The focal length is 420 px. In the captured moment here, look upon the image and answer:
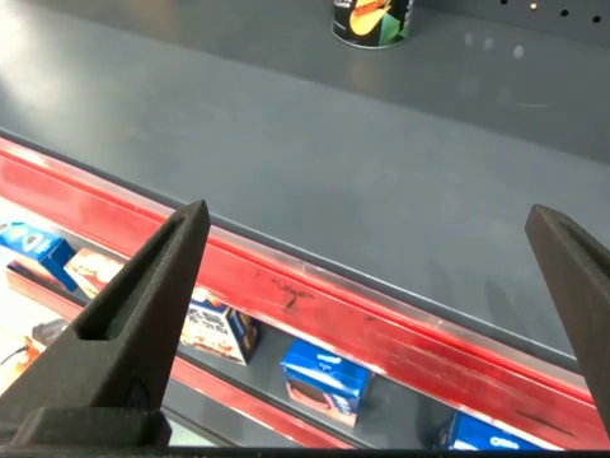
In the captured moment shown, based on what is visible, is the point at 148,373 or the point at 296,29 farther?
the point at 296,29

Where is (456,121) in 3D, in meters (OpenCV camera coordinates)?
(0.106, -0.075, 0.279)

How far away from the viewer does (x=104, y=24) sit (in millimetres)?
361

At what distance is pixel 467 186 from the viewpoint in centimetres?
24.6

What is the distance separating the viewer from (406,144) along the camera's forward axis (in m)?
0.269

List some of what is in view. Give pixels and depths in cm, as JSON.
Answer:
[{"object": "glossy red strip", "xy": [305, 283], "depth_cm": 22.7}]

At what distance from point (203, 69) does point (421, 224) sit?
0.204 meters

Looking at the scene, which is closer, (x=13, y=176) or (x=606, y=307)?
(x=606, y=307)

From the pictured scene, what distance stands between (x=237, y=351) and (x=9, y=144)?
335 millimetres

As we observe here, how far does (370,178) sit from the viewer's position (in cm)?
25.3

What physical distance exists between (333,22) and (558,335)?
0.290m

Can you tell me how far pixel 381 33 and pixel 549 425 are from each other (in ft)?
0.967

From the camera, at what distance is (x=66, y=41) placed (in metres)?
0.348

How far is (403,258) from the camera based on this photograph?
0.723 feet

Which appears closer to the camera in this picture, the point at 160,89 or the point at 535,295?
the point at 535,295

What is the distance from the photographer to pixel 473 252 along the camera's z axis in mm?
220

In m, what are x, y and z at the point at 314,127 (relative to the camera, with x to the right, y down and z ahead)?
(0.007, -0.068, 0.279)

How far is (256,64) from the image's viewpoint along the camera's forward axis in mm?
321
